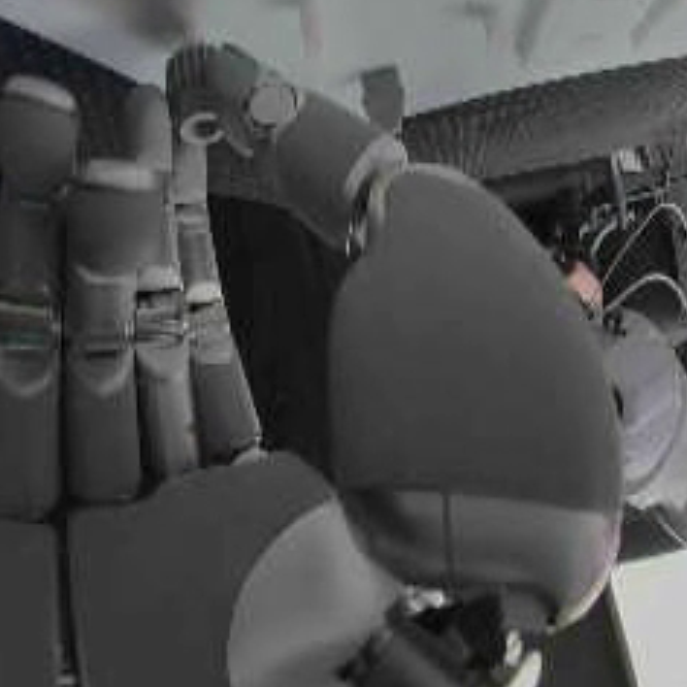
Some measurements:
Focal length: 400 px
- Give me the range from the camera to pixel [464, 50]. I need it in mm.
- 156 mm.
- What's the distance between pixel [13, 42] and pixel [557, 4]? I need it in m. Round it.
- 0.20 m.
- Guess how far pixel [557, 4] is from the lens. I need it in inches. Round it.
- 5 in.
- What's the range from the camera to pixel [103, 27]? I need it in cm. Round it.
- 9 cm.
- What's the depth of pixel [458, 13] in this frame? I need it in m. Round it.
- 0.12 m.
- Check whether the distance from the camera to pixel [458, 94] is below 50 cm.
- Yes.
